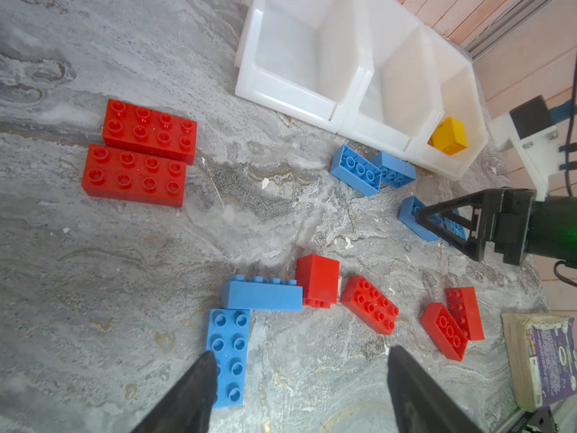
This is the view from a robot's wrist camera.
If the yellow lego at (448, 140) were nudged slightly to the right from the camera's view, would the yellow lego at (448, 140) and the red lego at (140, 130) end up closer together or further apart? Further apart.
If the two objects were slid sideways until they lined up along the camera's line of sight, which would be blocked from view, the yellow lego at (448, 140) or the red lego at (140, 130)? The yellow lego.
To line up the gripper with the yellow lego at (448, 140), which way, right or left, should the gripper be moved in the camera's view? Right.
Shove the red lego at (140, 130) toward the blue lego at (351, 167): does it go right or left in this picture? Right.
